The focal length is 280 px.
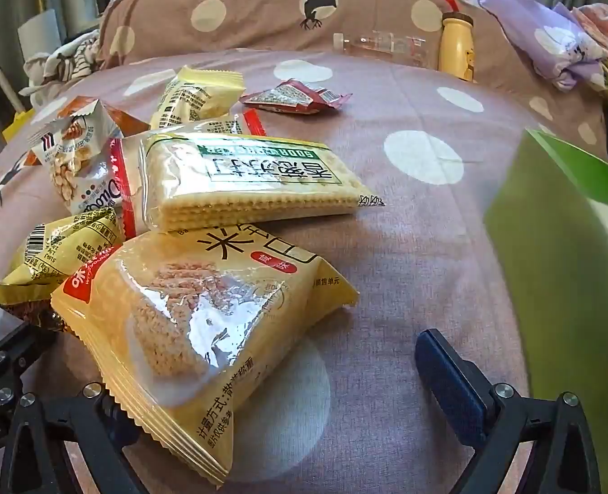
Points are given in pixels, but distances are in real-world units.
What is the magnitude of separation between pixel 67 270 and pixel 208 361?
66mm

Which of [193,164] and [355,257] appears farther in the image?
[355,257]

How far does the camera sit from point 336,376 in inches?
3.76

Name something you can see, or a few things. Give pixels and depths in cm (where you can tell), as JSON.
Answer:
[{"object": "green box", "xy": [574, 285]}, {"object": "clear bottle", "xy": [384, 46]}, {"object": "yellow bottle", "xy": [456, 48], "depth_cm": 33.7}, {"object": "yellow rice-cracker bag", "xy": [194, 331], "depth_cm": 6.3}, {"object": "red packet", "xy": [298, 98], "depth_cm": 19.9}, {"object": "cracker pack", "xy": [253, 181], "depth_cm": 10.7}]

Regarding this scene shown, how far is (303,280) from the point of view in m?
0.09

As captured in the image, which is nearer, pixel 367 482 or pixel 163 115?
pixel 367 482

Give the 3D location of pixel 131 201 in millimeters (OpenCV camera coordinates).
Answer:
(-86, -23, 119)

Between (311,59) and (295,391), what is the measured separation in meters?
0.37

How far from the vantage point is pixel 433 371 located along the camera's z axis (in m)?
0.09

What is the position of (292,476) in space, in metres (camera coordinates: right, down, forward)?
(-0.004, 0.078, 0.071)

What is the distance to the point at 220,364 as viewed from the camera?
0.06 metres

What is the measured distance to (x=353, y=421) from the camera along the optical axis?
85 mm

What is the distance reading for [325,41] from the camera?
1.278 feet

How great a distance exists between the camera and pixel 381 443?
3.11 inches

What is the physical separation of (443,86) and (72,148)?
40.7 cm

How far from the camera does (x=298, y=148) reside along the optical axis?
0.439 ft

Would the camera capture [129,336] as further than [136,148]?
No

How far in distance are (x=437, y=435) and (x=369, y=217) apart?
111 mm
